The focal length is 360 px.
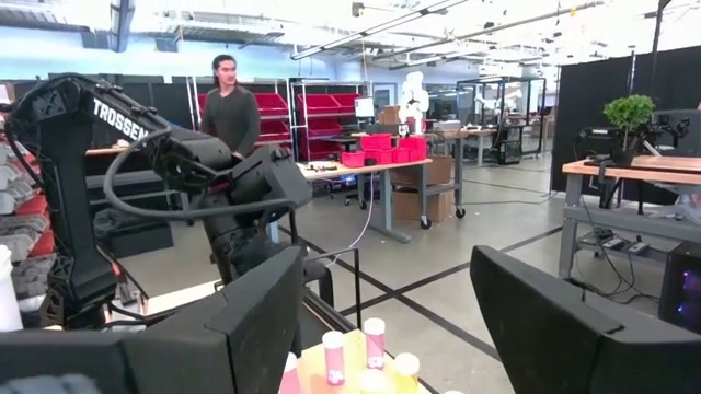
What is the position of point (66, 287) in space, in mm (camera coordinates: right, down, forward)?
(-418, 130, 512)

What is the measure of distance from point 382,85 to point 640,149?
3.923 m

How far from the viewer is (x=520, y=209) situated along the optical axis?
423.7 centimetres

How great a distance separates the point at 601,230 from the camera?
2.624 m

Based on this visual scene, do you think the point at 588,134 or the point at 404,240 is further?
the point at 404,240

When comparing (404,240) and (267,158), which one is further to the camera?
(404,240)

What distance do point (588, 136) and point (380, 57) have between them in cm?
386.8

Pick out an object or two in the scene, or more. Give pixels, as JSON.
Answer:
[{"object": "person", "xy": [229, 104]}]

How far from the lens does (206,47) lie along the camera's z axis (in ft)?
16.564

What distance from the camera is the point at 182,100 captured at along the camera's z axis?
420.5cm

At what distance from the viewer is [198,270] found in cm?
293.6

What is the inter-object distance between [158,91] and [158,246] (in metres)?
1.894

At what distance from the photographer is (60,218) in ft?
1.627

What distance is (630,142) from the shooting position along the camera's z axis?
2269 mm

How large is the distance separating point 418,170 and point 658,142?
6.170 feet

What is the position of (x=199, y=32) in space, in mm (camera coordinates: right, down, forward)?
(-2132, -2336, 4917)

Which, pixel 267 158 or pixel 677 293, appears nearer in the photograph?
pixel 267 158

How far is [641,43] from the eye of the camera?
15.886ft
